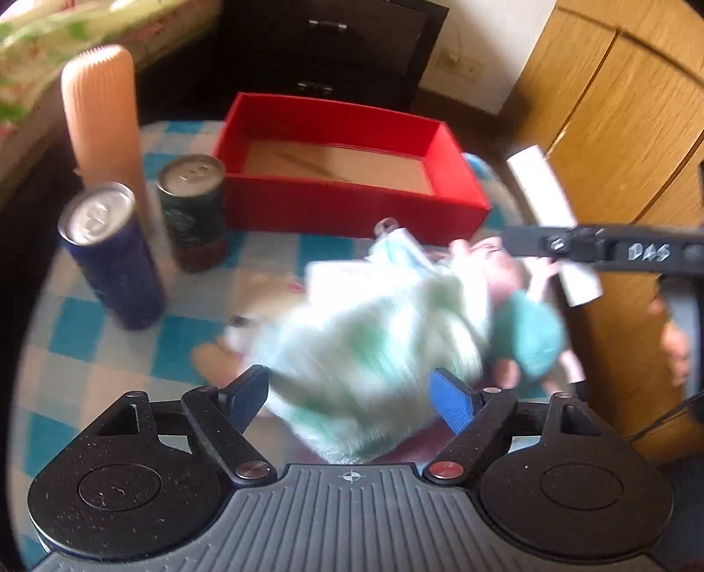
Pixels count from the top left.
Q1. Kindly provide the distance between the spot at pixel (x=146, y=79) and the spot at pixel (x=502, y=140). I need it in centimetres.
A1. 121.2 cm

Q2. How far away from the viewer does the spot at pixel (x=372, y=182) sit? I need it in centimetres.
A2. 39.1 cm

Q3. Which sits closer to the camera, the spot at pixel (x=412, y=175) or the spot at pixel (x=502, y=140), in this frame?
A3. the spot at pixel (x=412, y=175)

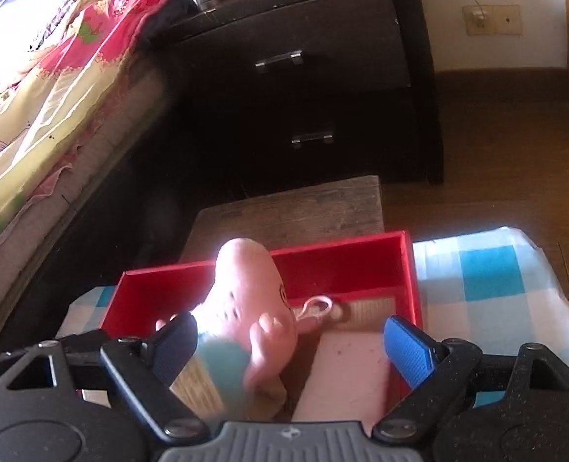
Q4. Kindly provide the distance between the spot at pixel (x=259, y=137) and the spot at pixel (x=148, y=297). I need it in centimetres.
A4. 50.6 cm

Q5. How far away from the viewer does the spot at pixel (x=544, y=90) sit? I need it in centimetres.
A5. 82.5 cm

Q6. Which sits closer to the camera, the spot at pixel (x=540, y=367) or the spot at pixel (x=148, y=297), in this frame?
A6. the spot at pixel (x=540, y=367)

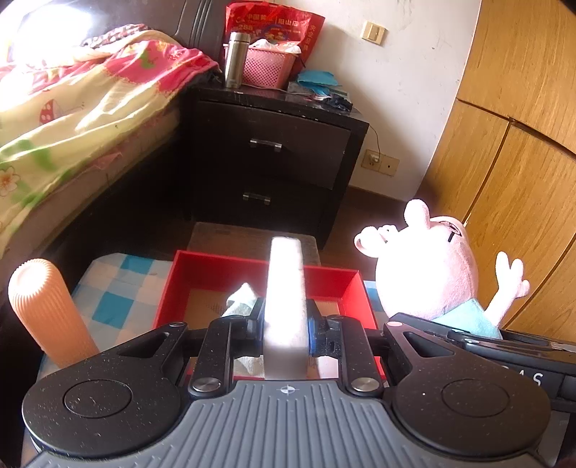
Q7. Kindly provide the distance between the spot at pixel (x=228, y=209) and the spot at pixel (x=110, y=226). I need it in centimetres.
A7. 44.9 cm

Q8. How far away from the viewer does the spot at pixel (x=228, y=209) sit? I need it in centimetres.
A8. 89.0 cm

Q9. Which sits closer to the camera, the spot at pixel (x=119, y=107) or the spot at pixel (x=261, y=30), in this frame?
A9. the spot at pixel (x=119, y=107)

